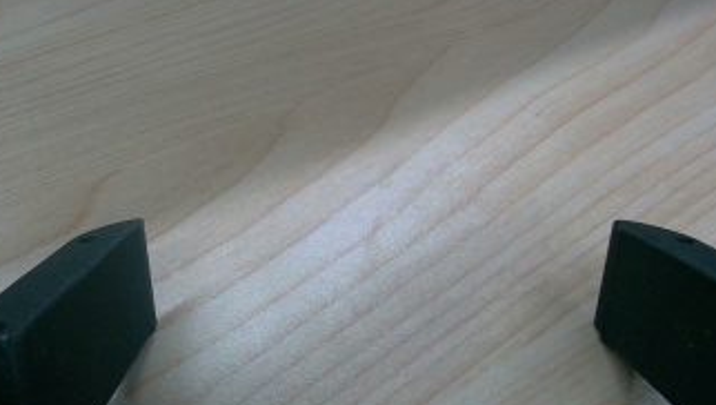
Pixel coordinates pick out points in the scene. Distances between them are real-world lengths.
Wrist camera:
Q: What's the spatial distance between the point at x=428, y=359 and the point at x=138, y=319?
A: 70 mm.
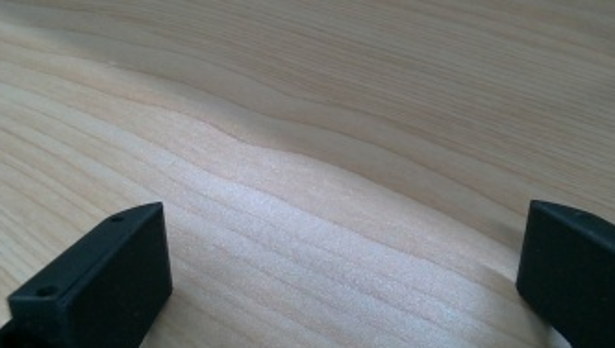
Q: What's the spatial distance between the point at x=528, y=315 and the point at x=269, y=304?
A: 58 mm.
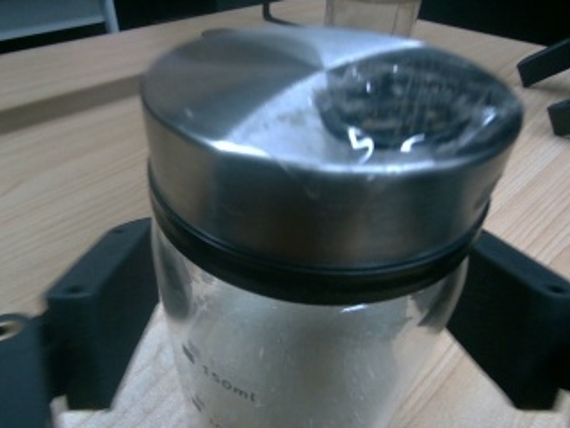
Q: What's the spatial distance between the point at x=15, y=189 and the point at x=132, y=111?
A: 107 mm.
